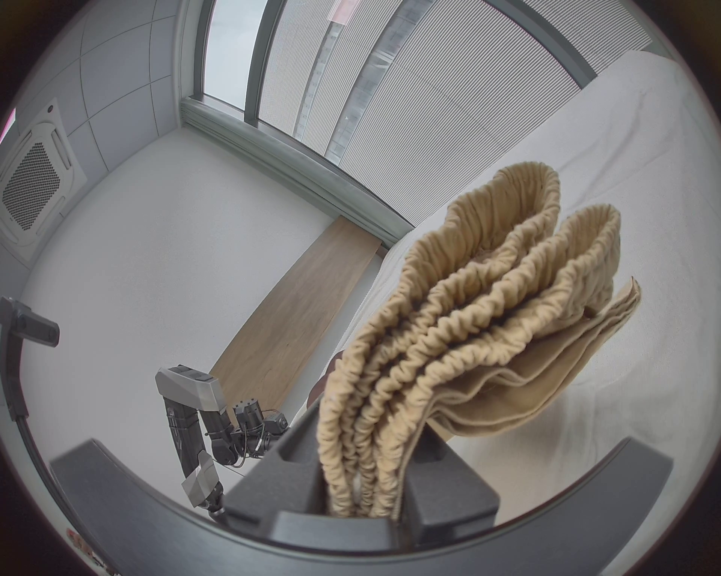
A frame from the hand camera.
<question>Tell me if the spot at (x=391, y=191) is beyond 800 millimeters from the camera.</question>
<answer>Yep</answer>
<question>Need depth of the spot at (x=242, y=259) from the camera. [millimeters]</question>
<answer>Somewhere near 1093 millimeters.</answer>
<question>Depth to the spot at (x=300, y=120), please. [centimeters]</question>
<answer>Looks like 108.8 centimeters.</answer>
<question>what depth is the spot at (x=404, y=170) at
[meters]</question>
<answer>1.087 meters, roughly.</answer>
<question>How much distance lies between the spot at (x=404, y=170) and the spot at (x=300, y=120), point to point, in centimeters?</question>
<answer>About 84.5 centimeters, straight-line.</answer>
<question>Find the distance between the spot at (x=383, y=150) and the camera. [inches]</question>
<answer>I'd estimate 41.3 inches.</answer>
